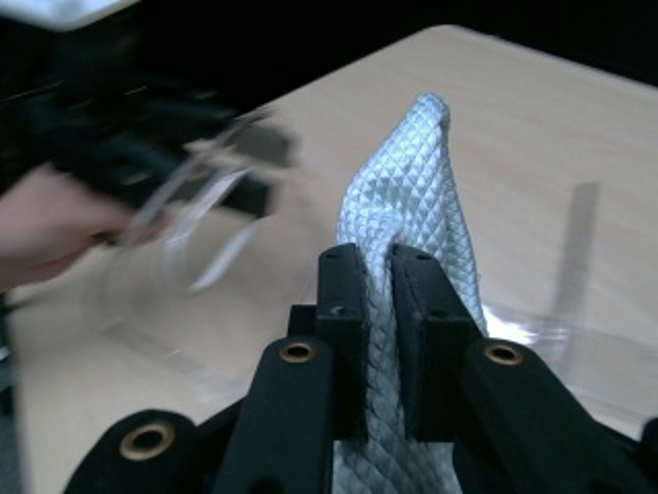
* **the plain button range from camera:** Not in view.
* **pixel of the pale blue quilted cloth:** (414,221)
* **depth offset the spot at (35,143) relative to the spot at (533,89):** -24.0 cm.
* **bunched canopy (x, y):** Not in this picture.
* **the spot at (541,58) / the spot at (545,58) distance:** 0.4 cm.
